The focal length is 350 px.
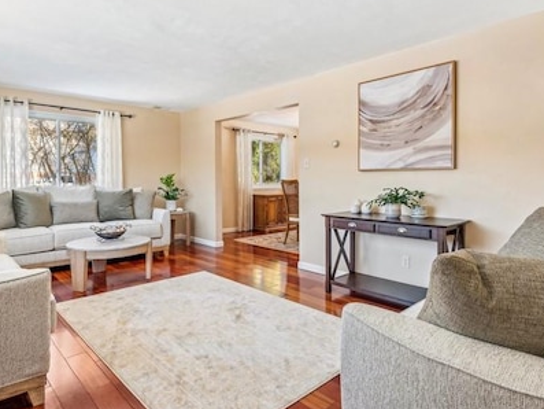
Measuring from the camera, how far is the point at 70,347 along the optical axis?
2276 mm

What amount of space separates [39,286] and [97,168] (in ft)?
12.9

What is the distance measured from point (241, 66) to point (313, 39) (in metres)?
0.97

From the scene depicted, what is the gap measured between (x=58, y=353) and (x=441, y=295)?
2.28 metres

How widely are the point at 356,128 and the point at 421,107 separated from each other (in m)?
0.67

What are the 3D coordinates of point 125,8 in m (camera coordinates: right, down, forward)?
(-1.02, -1.35, 2.29)

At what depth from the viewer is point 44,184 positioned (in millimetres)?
4778

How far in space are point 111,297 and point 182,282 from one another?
2.31 feet

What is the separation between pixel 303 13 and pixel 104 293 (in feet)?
9.63

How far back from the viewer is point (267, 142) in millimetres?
7499

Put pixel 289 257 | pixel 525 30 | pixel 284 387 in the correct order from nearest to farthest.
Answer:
pixel 284 387, pixel 525 30, pixel 289 257

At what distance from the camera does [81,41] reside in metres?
2.82

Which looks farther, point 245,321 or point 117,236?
point 117,236

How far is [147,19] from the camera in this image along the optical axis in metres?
2.46

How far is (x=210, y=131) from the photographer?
5.51m

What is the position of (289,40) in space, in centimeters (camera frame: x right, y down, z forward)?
(15, -141, 292)

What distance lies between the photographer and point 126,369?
2.02m

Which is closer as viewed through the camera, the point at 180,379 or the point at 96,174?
the point at 180,379

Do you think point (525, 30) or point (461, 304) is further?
point (525, 30)

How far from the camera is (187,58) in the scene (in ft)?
10.8

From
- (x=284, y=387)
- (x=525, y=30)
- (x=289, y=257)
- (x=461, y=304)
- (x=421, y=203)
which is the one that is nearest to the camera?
(x=461, y=304)

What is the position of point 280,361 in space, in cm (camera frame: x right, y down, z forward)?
(4, 91, 213)

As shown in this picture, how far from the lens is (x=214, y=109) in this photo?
5391mm
